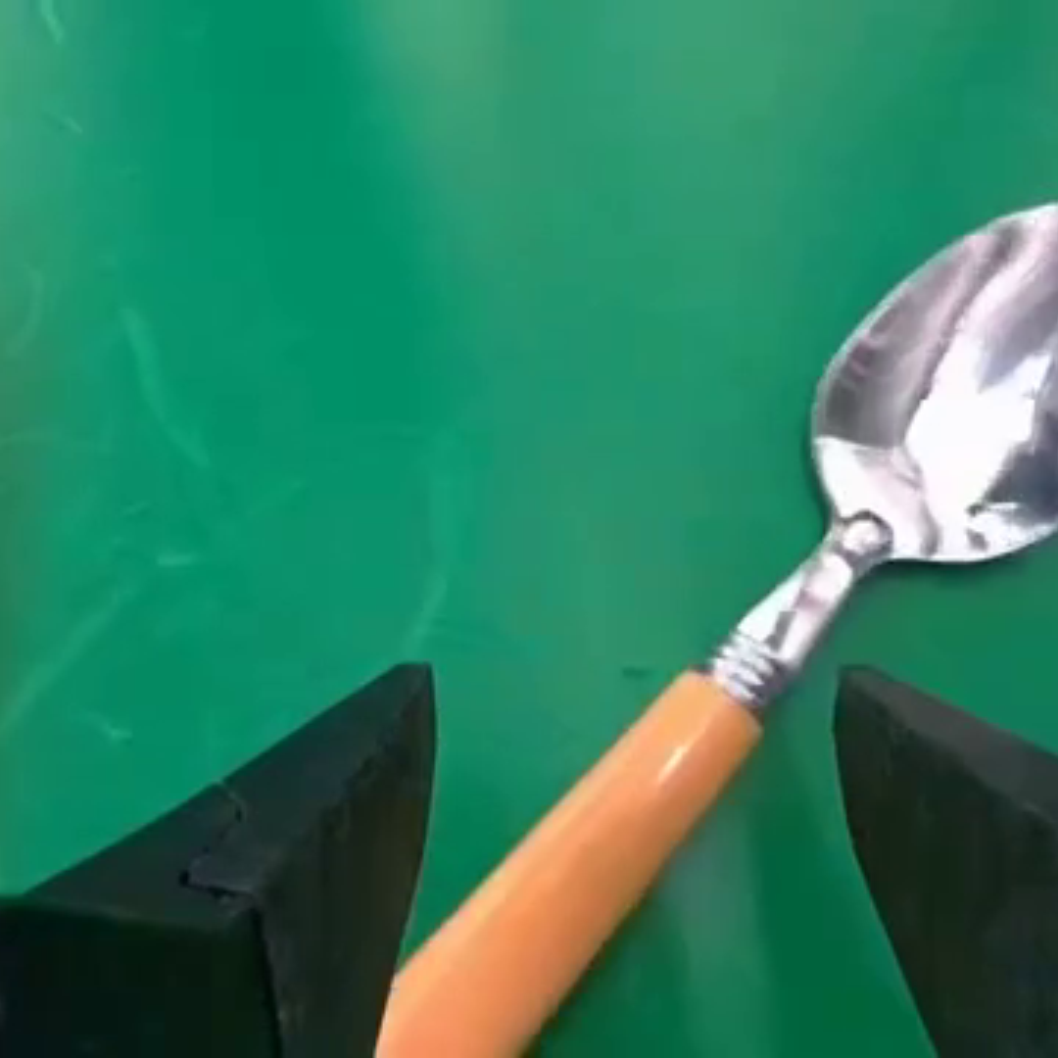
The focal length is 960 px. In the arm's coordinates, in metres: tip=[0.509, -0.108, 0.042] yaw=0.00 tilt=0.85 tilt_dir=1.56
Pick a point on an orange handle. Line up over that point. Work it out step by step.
Orange handle: pixel (586, 853)
Where the gripper would land: (629, 737)
Gap right in the image ≈ -0.005 m
Gap up in the image ≈ -0.014 m
Image right, in the arm's axes = (cos(yaw), sin(yaw)) = (cos(0.00), sin(0.00)) = (1.000, 0.000)
Image up, in the arm's axes = (-sin(yaw), cos(yaw)) = (0.000, 1.000)
Move = gap right × image right + gap up × image up = -0.005 × (1.000, 0.000) + (-0.014) × (0.000, 1.000) = (-0.005, -0.014) m
Goal = tip + move = (0.509, -0.108) + (-0.005, -0.014) = (0.504, -0.122) m
Length of the move = √((-0.005)² + (-0.014)²) = 0.015 m
Lined up before the move (within 0.02 m)? 0.015 < 0.02, so yes
